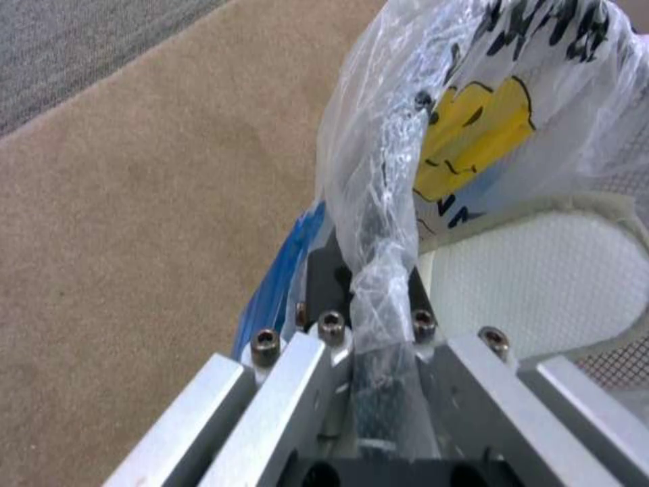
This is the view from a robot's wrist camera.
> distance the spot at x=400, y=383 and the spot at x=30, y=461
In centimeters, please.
Around 39.9 centimeters, point to point.
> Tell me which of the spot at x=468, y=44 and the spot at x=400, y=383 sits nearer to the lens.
Should be the spot at x=400, y=383.
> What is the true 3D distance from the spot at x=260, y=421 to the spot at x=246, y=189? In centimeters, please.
~43.8 centimeters
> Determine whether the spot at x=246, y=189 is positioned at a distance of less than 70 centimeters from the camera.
yes
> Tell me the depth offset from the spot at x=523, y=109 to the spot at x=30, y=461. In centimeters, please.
The spot at x=30, y=461 is farther by 15.1 centimeters.
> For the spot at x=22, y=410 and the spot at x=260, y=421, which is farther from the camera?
Probably the spot at x=22, y=410.
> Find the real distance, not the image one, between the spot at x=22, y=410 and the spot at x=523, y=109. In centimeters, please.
Close to 46.5 centimeters.
